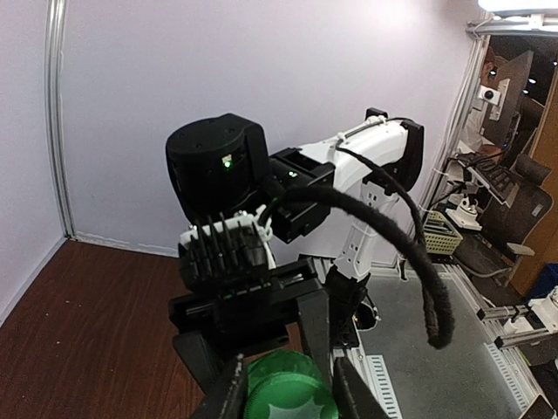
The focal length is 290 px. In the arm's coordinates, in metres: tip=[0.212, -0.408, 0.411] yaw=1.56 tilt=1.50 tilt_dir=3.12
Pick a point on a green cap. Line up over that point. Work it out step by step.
Green cap: at (285, 394)
Going straight down, the gripper lands at: (289, 370)
Offset right in the image ≈ -0.002 m
Offset up in the image ≈ -0.011 m
Image right, in the arm's axes = (cos(yaw), sin(yaw)) = (cos(1.56), sin(1.56)) = (0.011, 1.000)
Image up, in the arm's axes = (-sin(yaw), cos(yaw)) = (-1.000, 0.011)
Move = offset right × image right + offset up × image up = -0.002 × (0.011, 1.000) + (-0.011) × (-1.000, 0.011) = (0.011, -0.002) m
Goal = tip + move = (0.212, -0.408) + (0.011, -0.002) = (0.223, -0.410) m
Length of the move = √(0.011² + (-0.002)²) = 0.011 m
Lined up to begin with (within 0.02 m)? 0.011 < 0.02, so yes
